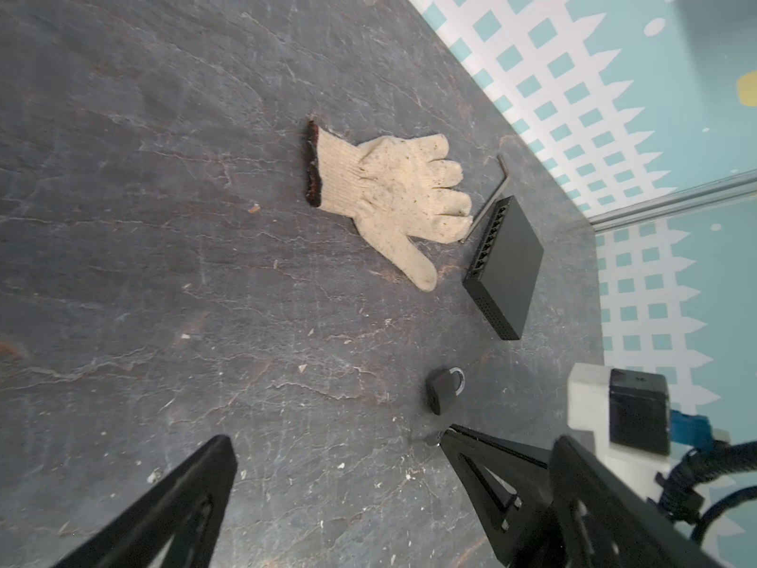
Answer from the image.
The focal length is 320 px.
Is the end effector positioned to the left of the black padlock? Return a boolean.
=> True
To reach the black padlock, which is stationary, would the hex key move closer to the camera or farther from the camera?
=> Closer
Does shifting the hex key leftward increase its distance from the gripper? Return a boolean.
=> False
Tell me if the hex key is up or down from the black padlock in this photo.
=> Up
